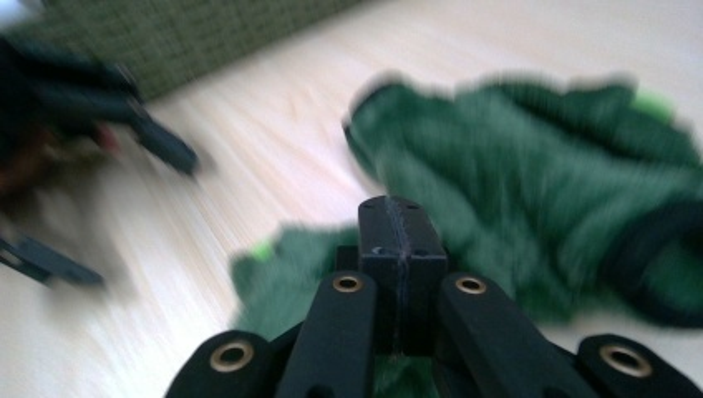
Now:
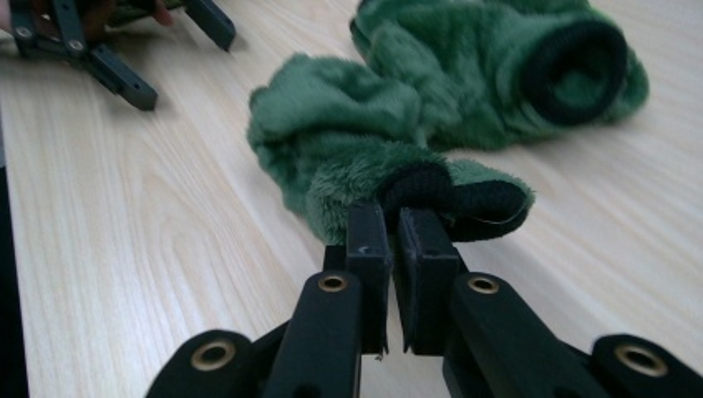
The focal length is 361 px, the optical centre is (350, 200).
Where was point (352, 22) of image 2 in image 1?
[346, 127]
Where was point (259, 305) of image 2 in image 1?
out of view
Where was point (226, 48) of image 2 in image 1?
[189, 173]
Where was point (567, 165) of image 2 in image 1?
[660, 340]
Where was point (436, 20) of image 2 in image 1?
[461, 155]
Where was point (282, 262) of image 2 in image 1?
out of view
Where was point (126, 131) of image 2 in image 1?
[71, 323]
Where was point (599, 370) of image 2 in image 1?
on the gripper
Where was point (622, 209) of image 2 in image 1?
out of view
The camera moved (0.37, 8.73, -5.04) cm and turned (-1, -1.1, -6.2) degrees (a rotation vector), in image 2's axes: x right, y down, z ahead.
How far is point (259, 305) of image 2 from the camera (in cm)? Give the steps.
Same point in image 1: out of view, so can't triangulate
Depth by eye ≈ 15.7 cm
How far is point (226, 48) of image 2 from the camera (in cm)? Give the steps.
Same point in image 1: (189, 173)
Lens distortion: small
Corrected for the turn = (189, 173) rotated by (1, 1.1, 6.2) degrees = (201, 150)
Shift in y = 150 - 48 = 102 px
Pixels from centre = 150 - 200 = -50 px
Depth = (focal length × move down - pixels from centre × move ahead) / shift = (361 × 8.73 - (-50) × (-5.04)) / 102 = (3151.53 - 252) / 102 = 2899.53 / 102 = 28.4 cm
